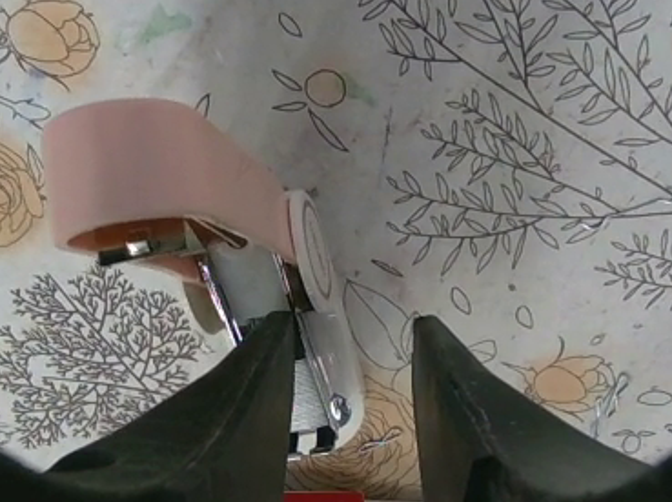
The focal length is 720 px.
Is the small pink stapler at pixel (150,186) left or right of the robot hand? left
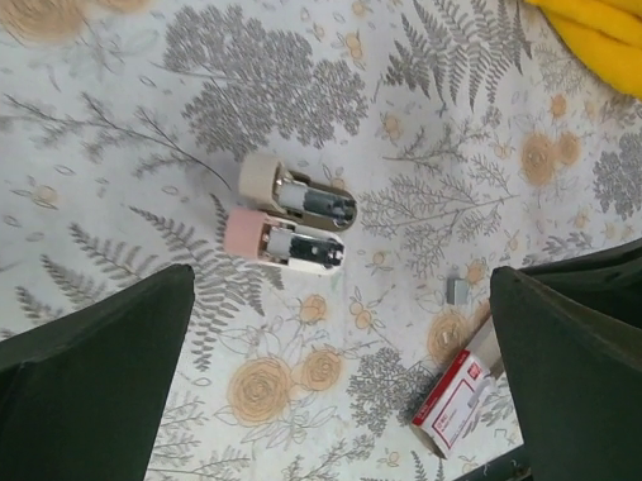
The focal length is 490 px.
Is the box at pixel (442,417) left or right of the robot hand? right
